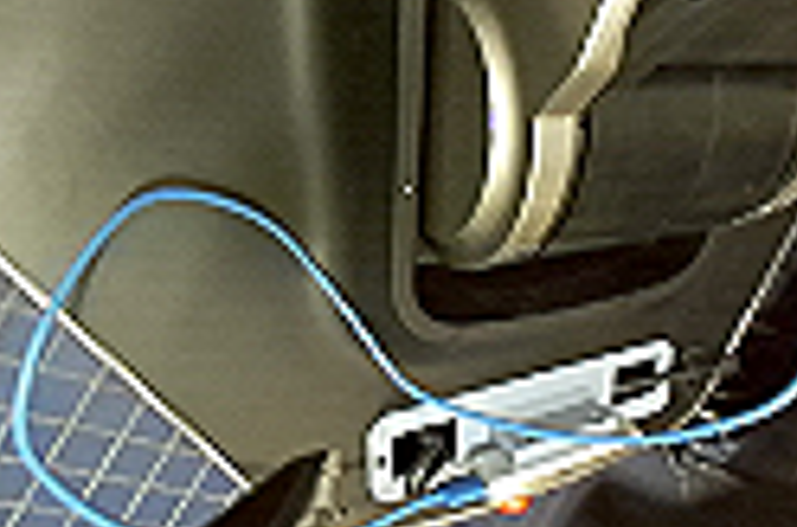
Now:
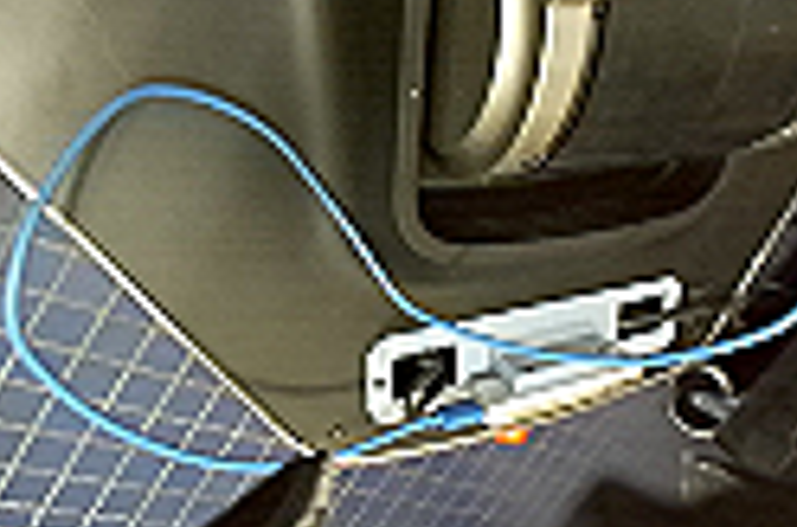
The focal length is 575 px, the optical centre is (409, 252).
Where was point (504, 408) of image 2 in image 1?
[507, 478]
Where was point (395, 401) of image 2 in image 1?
[395, 478]
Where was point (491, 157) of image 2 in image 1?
[487, 249]
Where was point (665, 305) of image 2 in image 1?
[658, 368]
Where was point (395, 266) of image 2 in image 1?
[395, 349]
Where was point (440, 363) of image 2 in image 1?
[439, 439]
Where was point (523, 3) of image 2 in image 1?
[512, 116]
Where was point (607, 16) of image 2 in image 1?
[591, 123]
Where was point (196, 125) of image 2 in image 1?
[201, 223]
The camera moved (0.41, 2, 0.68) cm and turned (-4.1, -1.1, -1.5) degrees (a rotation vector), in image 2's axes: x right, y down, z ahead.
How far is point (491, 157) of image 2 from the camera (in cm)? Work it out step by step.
Match in image 1: (487, 249)
Lens distortion: small
Corrected for the turn = (487, 249) rotated by (4.1, 1.1, 1.5) degrees = (499, 210)
Shift in y = 210 - 157 = 53 px
Pixels from centre = 210 - 252 = -42 px
Depth = (focal length * move down - pixels from centre * move ahead) / shift = (575 * 2 - (-42) * 0.68) / 53 = (1150 - (-28.56)) / 53 = 1178.56 / 53 = 22.2 cm
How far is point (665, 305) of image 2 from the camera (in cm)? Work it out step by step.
Match in image 1: (658, 368)
Lens distortion: small
Corrected for the turn = (658, 368) rotated by (4.1, 1.1, 1.5) degrees = (665, 333)
Shift in y = 333 - 305 = 28 px
Pixels from centre = 333 - 252 = 81 px
Depth = (focal length * move down - pixels from centre * move ahead) / shift = (575 * 2 - 81 * 0.68) / 28 = (1150 - 55.08) / 28 = 1094.92 / 28 = 39.1 cm
